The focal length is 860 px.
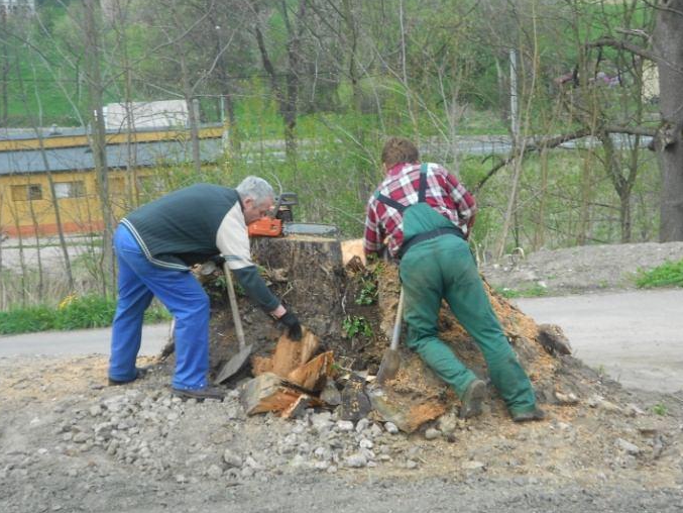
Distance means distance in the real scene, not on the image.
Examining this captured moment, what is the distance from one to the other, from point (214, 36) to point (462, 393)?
1693cm

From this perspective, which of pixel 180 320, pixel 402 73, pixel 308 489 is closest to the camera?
pixel 308 489

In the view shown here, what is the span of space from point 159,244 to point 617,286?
23.3 feet

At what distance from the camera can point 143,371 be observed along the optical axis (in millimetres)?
6444

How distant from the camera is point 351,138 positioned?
50.6 feet

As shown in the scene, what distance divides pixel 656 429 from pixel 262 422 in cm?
249

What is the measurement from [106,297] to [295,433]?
7.75 meters

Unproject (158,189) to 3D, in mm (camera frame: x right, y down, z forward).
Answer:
(-3322, -1220, 15656)

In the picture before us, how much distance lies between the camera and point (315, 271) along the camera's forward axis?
6213 millimetres

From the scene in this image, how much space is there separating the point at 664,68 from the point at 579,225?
3252 millimetres

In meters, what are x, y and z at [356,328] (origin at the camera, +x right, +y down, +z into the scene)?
(0.11, 0.52, 6.15)

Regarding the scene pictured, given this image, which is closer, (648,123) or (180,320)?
(180,320)

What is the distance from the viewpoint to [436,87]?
14.8 m

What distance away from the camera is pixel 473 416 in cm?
539

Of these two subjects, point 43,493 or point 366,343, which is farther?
point 366,343

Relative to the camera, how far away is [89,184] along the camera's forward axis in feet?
67.4

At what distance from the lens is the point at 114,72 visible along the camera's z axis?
15527 millimetres

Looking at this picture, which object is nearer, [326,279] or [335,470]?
[335,470]

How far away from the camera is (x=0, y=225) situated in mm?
17458

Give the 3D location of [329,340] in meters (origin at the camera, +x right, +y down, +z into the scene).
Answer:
(-0.09, 0.60, 6.16)

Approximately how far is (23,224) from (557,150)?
49.0 ft

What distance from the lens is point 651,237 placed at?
19172 mm

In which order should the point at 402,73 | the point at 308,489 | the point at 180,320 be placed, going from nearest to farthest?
the point at 308,489
the point at 180,320
the point at 402,73
